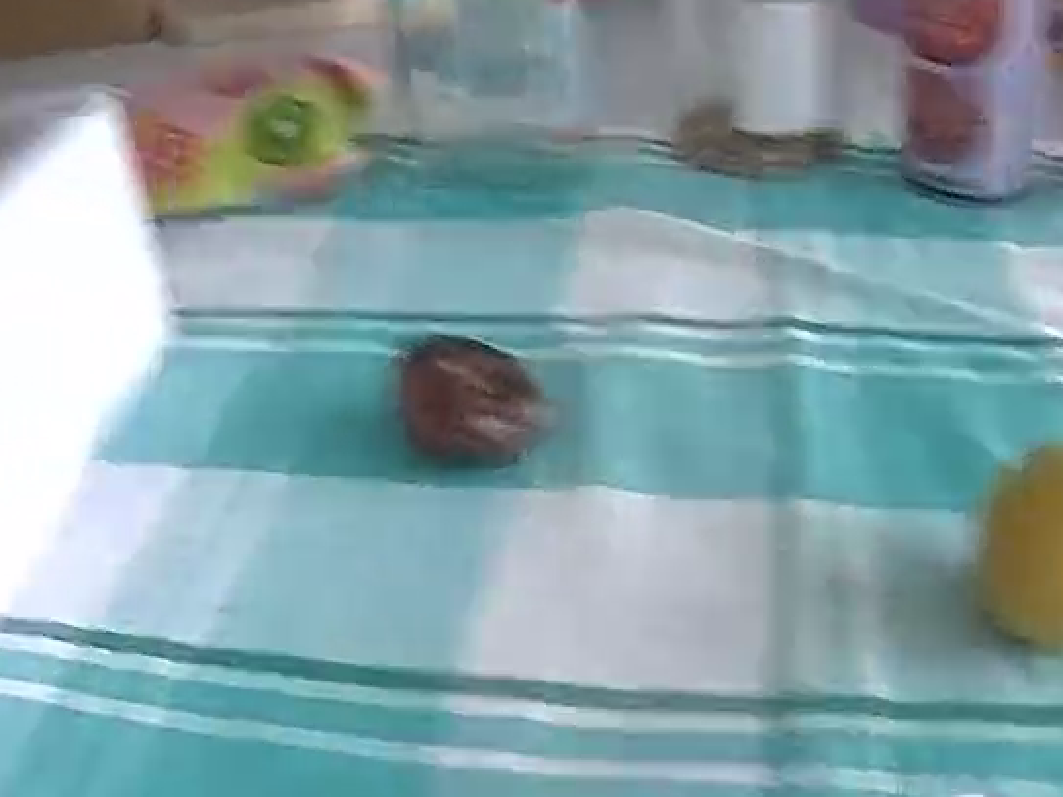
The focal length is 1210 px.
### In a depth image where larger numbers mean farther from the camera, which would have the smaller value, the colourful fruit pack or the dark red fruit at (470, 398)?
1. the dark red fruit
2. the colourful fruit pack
1

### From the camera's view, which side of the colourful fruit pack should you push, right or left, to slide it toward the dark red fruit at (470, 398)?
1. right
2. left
2

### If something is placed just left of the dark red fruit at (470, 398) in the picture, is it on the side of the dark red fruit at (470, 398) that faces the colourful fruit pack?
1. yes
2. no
1

